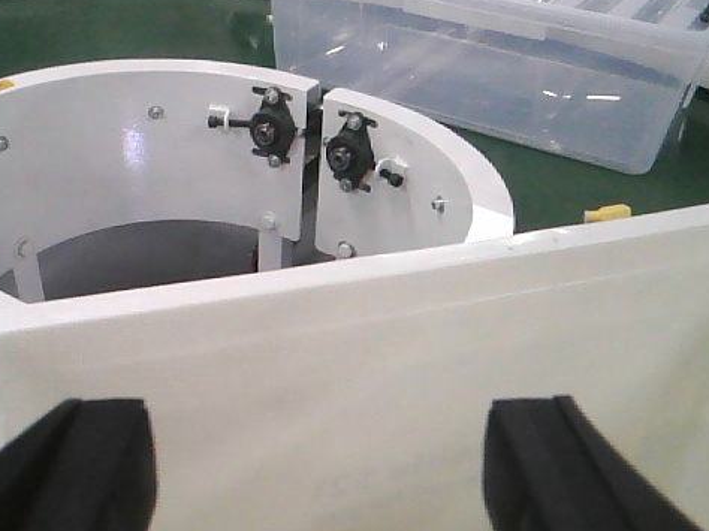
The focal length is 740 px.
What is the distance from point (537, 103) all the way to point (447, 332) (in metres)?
0.650

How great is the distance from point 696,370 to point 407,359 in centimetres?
17.5

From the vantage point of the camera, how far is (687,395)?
40.4 cm

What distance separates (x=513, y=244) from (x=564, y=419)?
0.200 meters

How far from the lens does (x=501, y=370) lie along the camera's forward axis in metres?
0.340

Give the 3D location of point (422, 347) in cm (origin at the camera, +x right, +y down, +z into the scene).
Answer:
(2.8, 3.5, 31.5)

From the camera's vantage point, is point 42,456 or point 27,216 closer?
point 42,456

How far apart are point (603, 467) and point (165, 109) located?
3.165 feet

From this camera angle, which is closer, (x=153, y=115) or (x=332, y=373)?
(x=332, y=373)

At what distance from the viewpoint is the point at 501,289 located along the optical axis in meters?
0.315

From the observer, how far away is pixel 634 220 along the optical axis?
33.8 centimetres

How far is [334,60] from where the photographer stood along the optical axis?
1.025m

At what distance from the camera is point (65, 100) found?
3.035 feet

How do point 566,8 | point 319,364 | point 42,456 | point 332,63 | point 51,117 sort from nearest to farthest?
1. point 42,456
2. point 319,364
3. point 566,8
4. point 51,117
5. point 332,63

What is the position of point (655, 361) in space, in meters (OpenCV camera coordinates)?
(0.150, 0.048, 0.380)

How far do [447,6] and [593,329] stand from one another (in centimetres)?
63.4

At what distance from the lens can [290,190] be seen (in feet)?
3.398

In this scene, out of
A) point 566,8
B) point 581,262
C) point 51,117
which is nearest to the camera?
point 581,262

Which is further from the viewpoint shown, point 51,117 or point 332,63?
point 332,63

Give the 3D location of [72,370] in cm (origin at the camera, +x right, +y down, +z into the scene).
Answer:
(-10.0, 3.7, 25.7)

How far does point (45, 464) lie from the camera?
98 millimetres

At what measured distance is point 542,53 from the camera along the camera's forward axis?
0.861 metres

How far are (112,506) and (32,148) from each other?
922 millimetres
